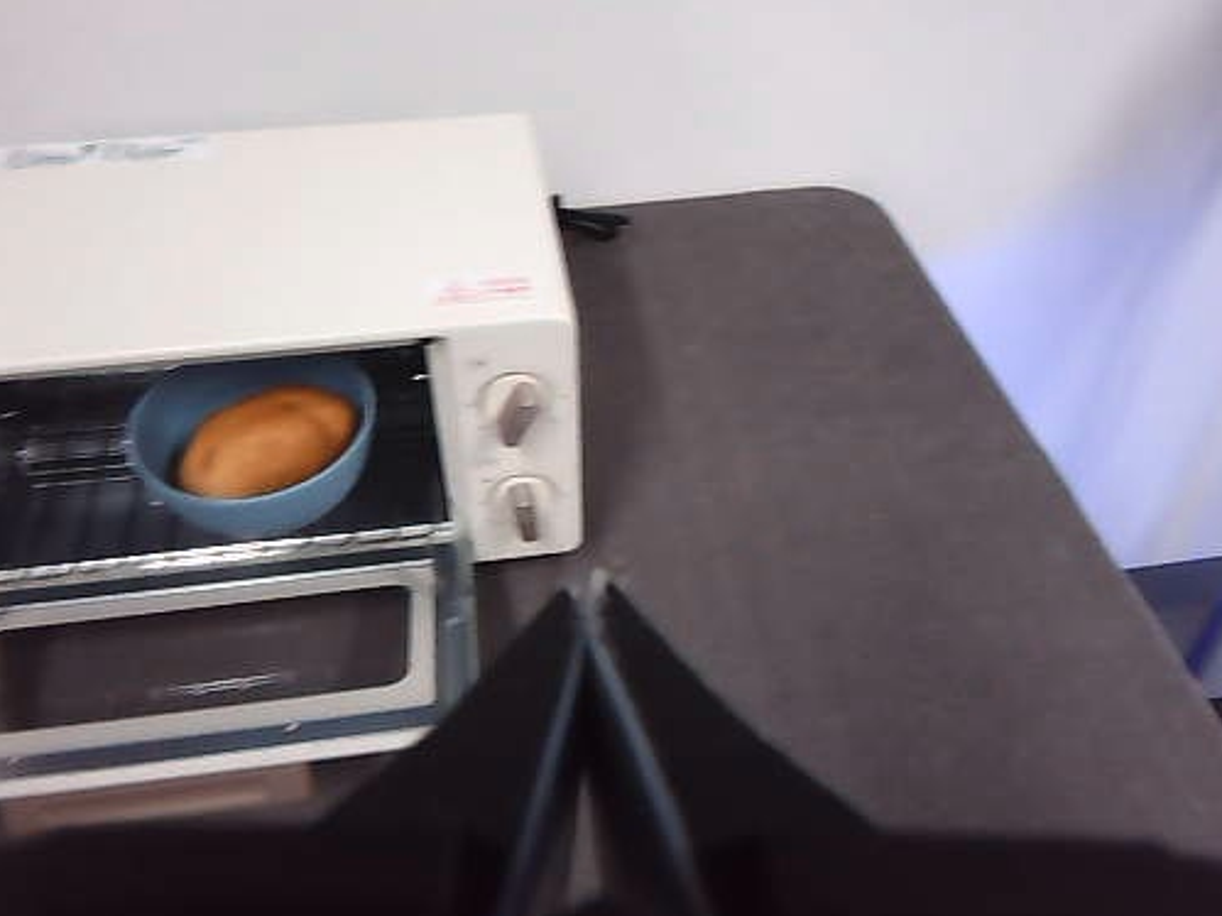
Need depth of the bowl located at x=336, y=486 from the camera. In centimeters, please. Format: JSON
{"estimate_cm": 58.7}
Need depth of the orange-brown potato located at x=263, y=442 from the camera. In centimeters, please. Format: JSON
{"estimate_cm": 57.1}
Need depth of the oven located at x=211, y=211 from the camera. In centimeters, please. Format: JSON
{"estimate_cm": 59.1}
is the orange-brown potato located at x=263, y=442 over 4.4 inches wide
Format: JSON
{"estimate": false}
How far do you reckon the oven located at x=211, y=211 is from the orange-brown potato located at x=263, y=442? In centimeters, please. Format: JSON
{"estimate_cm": 12.8}
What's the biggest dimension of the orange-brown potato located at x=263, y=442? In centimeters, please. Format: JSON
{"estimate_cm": 10.0}
